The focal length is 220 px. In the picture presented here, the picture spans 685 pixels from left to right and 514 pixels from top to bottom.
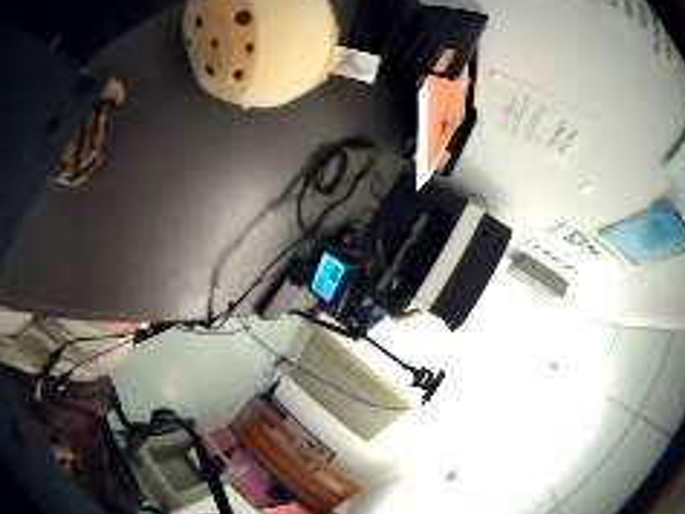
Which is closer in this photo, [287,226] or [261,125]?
[261,125]

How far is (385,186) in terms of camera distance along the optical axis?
0.589 meters

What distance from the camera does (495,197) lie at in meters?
0.825

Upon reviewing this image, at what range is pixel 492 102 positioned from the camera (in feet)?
1.334

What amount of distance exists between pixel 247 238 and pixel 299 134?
16.4 centimetres

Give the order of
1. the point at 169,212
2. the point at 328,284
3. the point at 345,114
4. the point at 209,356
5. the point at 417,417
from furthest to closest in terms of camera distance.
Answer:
the point at 417,417, the point at 209,356, the point at 328,284, the point at 345,114, the point at 169,212

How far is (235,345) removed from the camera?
1.638 meters

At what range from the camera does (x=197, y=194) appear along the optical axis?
7.83 inches

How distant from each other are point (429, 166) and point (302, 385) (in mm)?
3463

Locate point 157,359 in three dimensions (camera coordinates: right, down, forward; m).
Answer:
(-1.211, 0.738, 1.097)

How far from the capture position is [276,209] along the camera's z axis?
1.017 ft

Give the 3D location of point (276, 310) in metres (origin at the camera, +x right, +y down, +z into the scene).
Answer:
(-0.140, 0.116, 0.451)

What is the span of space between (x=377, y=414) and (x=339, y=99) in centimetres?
330.0

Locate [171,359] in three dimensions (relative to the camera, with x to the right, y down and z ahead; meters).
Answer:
(-1.176, 0.770, 1.208)

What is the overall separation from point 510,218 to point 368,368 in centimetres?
234.8

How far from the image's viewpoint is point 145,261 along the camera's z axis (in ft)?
0.606

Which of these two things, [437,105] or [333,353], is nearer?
[437,105]

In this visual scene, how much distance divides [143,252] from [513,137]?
839 millimetres

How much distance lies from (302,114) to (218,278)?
260 millimetres

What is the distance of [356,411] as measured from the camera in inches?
105.36

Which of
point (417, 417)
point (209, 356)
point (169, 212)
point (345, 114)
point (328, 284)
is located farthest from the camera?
point (417, 417)

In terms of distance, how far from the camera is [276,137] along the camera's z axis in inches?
9.25

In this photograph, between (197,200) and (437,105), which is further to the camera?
(437,105)
